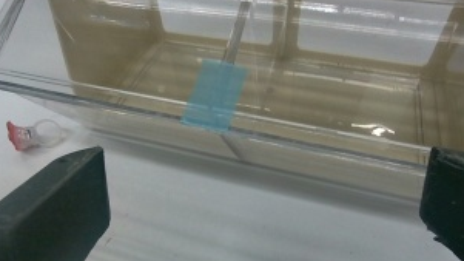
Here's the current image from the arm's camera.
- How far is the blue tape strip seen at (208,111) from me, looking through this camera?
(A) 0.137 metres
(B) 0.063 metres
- (A)
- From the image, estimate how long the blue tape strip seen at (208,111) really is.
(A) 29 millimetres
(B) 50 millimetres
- (A)
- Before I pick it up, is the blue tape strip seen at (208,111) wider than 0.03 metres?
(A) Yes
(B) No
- (B)
